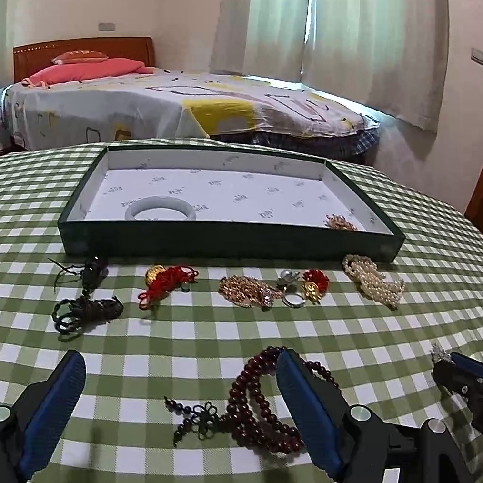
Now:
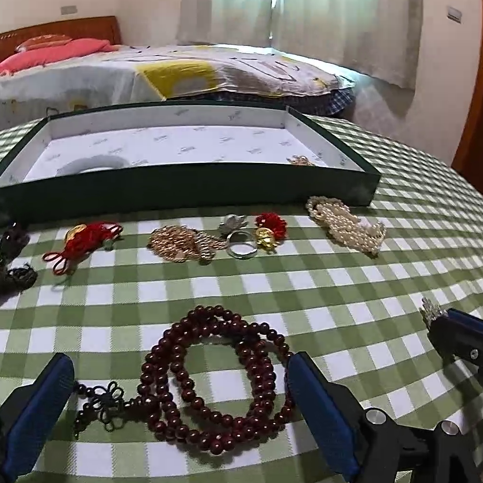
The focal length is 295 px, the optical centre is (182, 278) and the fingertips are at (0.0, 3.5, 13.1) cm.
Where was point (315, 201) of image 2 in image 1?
[350, 259]
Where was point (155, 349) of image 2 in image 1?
[239, 378]
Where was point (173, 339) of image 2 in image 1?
[251, 371]
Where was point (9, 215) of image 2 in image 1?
[88, 247]
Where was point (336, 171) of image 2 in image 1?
[368, 234]
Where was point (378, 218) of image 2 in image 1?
[399, 274]
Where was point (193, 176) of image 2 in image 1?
[254, 233]
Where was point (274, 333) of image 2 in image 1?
[323, 369]
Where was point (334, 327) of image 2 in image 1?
[362, 365]
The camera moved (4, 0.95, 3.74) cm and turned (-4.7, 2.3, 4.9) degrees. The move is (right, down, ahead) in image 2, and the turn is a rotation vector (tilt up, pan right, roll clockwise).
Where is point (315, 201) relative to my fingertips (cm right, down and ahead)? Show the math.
In image 1: (350, 259)
Lens distortion: too large to triangulate
Depth ≈ 20.8 cm
Right of the camera ≈ 10.4 cm
Down from the camera ≈ -6.0 cm
Offset = (right, down, depth) − fingertips = (10.4, -6.0, 20.8) − (0.0, 3.5, 13.1) = (10.4, -9.5, 7.7) cm
Between the fingers? no
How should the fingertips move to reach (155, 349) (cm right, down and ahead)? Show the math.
In image 1: (239, 378)
Lens distortion: small
Corrected for the turn = (239, 378) rotated by (4.7, -2.3, -4.9) degrees = (233, 347)
Shift in x = 233 − 155 = 78 px
Pixels from centre = 233 − 182 = 51 px
Depth = (focal length × move right − pixels from centre × move ahead) ÷ shift = (295 × 4 − 51 × 3.74) ÷ 78 = (1180 − 190.74) ÷ 78 = 989.26 ÷ 78 = 12.7 cm
Right of the camera = (x − centre x) × depth ÷ focal length = (155 − 182) × 12.7 ÷ 295 = -1.2 cm
Down from the camera = (y − centre y) × depth ÷ focal length = (349 − 278) × 12.7 ÷ 295 = 3.1 cm
Offset = (right, down, depth) − fingertips = (-1.2, 3.1, 12.7) − (0.0, 3.5, 13.1) = (-1.2, -0.4, -0.4) cm
Between the fingers? yes
